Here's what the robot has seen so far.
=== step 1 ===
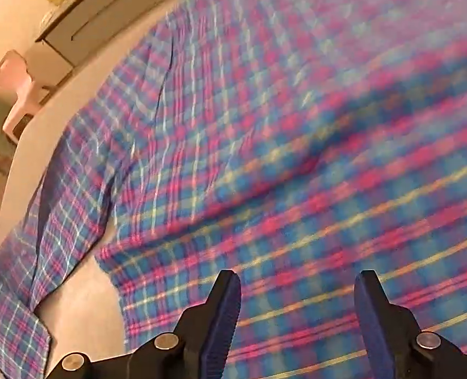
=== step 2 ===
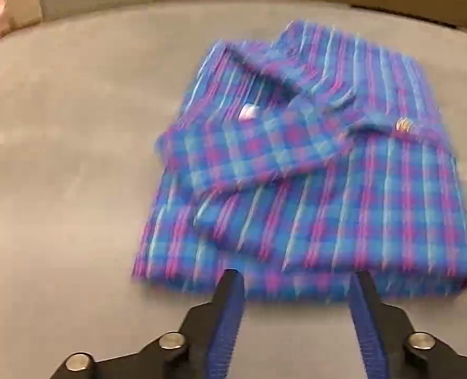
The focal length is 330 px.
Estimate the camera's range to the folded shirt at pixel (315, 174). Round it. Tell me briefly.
It's 9 in away.

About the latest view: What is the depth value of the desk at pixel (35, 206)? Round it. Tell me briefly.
Its depth is about 10 in.

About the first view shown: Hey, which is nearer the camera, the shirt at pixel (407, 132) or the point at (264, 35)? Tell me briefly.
It's the shirt at pixel (407, 132).

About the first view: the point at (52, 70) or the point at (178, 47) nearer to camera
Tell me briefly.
Looks like the point at (178, 47).

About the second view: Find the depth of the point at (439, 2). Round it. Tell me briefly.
That's 49 in.

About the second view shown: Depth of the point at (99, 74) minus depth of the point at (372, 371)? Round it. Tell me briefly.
Something like 12 in.

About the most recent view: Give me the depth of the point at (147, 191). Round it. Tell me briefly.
It's about 11 in away.

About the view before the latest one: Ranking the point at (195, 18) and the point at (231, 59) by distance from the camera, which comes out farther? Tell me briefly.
The point at (195, 18) is further away.

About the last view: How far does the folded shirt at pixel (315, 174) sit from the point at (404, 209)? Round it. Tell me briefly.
Best guess: 3 in.

